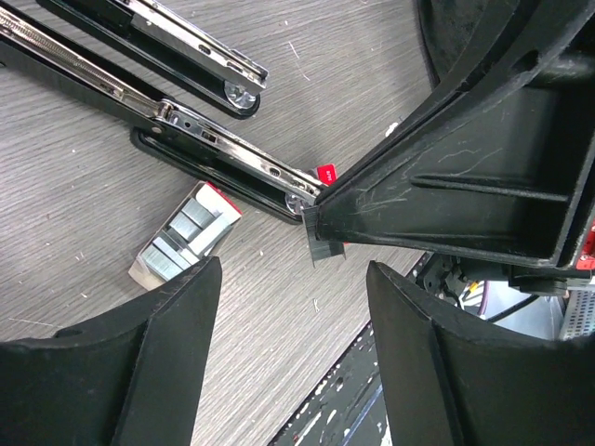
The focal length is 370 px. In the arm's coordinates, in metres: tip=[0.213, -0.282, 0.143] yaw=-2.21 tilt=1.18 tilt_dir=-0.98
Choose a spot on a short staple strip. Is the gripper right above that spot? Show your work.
Short staple strip: at (323, 247)
Spot straight below the gripper: (173, 274)
Error right in the picture ≈ -0.003 m
Error up in the picture ≈ 0.005 m
Picture right, in the arm's axes = (cos(yaw), sin(yaw)) = (cos(-2.21), sin(-2.21)) = (-0.597, -0.803)
Picture up, in the arm's axes = (-sin(yaw), cos(yaw)) = (0.803, -0.597)
Move = error right × picture right + error up × picture up = -0.003 × (-0.597, -0.803) + 0.005 × (0.803, -0.597) = (0.006, -0.001) m
Goal = tip + move = (0.213, -0.282) + (0.006, -0.001) = (0.219, -0.283) m
Length of the move = √(0.006² + (-0.001)²) = 0.006 m
Lined up (within 0.02 m)? 0.006 < 0.02, so yes
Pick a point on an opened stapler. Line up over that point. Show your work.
Opened stapler: at (218, 149)
Spot straight below the gripper: (173, 274)
Error right in the picture ≈ 0.011 m
Error up in the picture ≈ 0.081 m
Picture right, in the arm's axes = (cos(yaw), sin(yaw)) = (cos(-2.21), sin(-2.21)) = (-0.597, -0.803)
Picture up, in the arm's axes = (-sin(yaw), cos(yaw)) = (0.803, -0.597)
Move = error right × picture right + error up × picture up = 0.011 × (-0.597, -0.803) + 0.081 × (0.803, -0.597) = (0.058, -0.057) m
Goal = tip + move = (0.213, -0.282) + (0.058, -0.057) = (0.271, -0.339) m
Length of the move = √(0.058² + (-0.057)²) = 0.081 m
Lined up before moving (within 0.02 m)? 0.081 ≥ 0.02, so no
